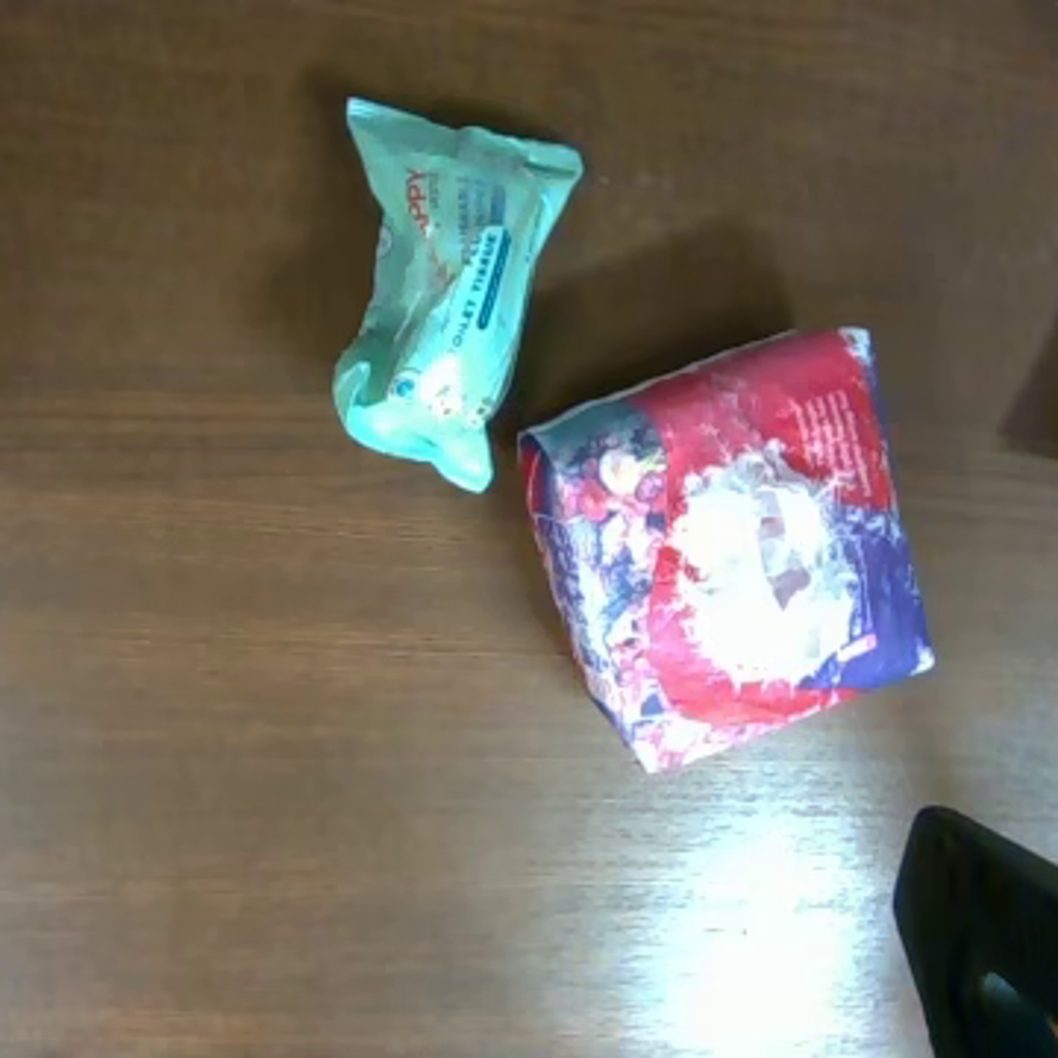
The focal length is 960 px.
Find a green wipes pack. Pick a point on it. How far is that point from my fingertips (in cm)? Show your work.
Where the fingertips would meet: at (424, 869), depth ≈ 9.5 cm
Green wipes pack: at (468, 186), depth ≈ 31.2 cm
Ahead = object depth - fingertip depth = 31.2 - 9.5 = 21.7 cm
Right of the fingertips ≈ 1.2 cm
Down from the fingertips ≈ -14.7 cm
Total distance = sqrt(ahead^2 + right^2 + down^2) = sqrt(21.7^2 + 1.2^2 + (-14.7)^2) = 26.2 cm
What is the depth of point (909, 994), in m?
0.44
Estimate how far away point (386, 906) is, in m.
0.40
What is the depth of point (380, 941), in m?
0.40
